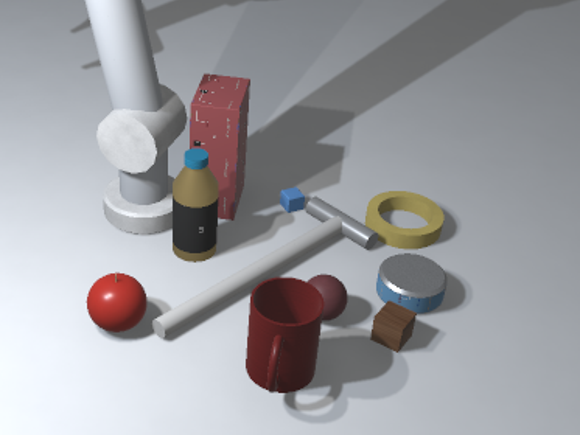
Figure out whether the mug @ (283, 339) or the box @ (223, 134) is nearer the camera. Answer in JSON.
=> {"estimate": "mug"}
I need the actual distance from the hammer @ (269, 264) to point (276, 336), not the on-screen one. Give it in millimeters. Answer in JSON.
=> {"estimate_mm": 208}
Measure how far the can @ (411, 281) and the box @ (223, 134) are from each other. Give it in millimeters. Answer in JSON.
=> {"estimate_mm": 308}
